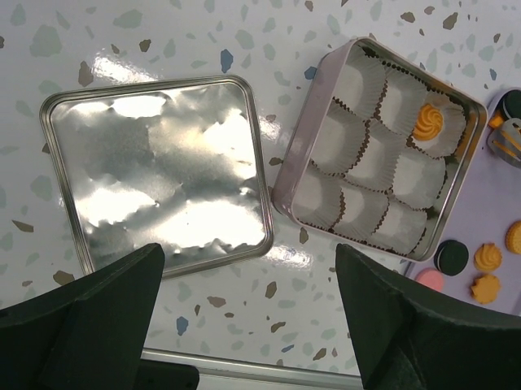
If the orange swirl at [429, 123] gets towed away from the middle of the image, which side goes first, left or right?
right
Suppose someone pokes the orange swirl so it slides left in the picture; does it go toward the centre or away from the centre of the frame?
toward the centre
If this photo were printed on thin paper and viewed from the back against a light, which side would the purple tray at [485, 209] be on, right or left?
left
